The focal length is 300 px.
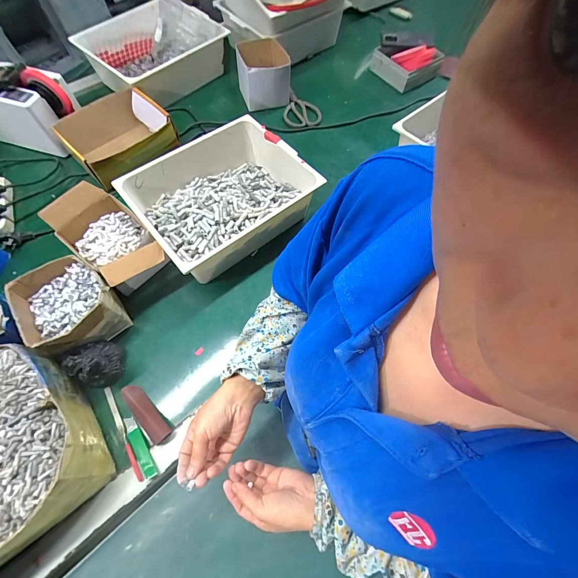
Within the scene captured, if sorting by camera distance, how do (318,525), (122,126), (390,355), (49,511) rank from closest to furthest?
(390,355), (318,525), (49,511), (122,126)

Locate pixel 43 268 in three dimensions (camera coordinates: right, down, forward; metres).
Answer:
(-0.445, -0.037, 0.545)

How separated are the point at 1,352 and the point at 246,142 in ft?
2.15

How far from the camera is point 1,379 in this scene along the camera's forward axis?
452 millimetres

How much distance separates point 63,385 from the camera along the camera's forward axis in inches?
19.56

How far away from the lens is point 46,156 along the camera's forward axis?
0.82m

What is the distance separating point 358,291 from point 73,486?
49.5 centimetres

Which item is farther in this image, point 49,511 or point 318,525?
point 49,511

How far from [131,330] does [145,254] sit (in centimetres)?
16.2

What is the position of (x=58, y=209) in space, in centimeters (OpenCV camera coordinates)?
(-42.9, -14.8, 56.1)

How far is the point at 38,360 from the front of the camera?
1.553ft

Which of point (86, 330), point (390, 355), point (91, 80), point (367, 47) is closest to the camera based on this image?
point (390, 355)

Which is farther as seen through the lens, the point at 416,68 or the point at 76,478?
the point at 416,68

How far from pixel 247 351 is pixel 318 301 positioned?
14.8 cm

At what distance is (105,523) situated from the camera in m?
0.47

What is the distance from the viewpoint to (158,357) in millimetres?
591

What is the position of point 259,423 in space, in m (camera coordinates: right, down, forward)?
(-0.054, 0.245, 0.549)

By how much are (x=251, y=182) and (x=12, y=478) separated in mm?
680

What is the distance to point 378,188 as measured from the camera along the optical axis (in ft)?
0.75

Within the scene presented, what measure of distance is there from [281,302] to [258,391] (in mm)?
120

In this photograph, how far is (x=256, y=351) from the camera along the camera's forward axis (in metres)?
0.40

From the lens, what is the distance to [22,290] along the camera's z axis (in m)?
0.54
